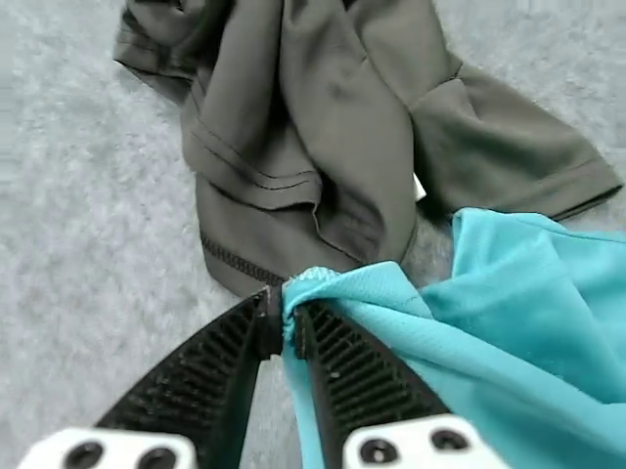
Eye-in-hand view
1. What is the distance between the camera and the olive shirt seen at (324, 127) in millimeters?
198
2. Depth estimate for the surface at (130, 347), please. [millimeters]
208
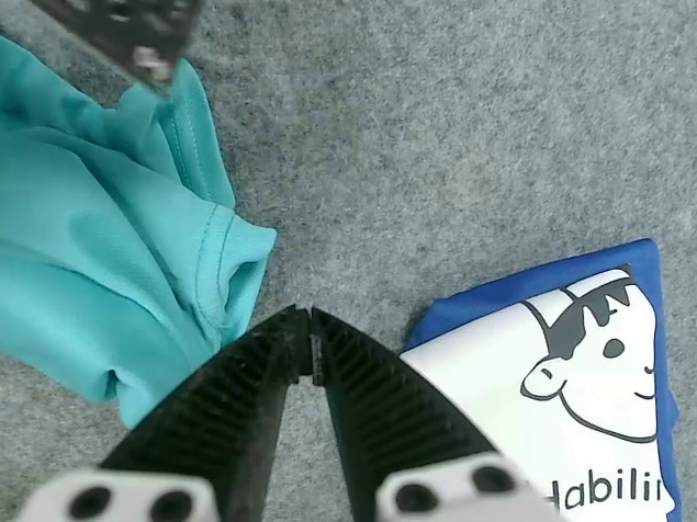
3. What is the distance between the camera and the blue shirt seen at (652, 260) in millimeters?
265
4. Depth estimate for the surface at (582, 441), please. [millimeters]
246
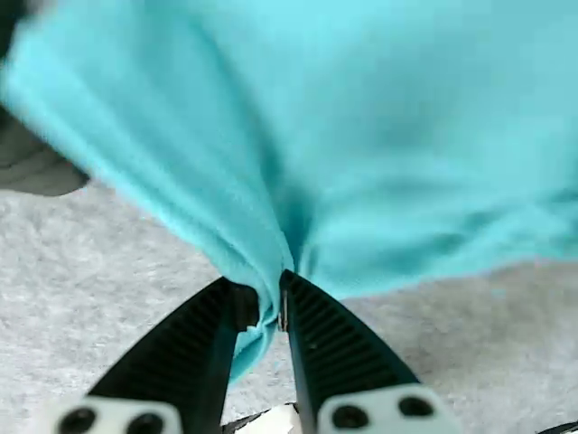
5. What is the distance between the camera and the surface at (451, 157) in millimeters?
152
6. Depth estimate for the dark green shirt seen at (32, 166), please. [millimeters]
131
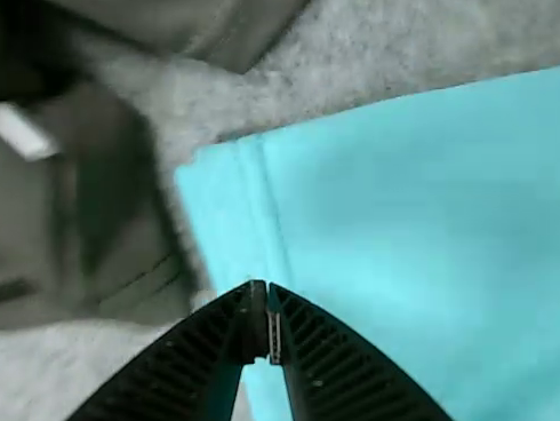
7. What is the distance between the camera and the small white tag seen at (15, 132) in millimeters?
109
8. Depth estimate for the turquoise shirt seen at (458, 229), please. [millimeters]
138
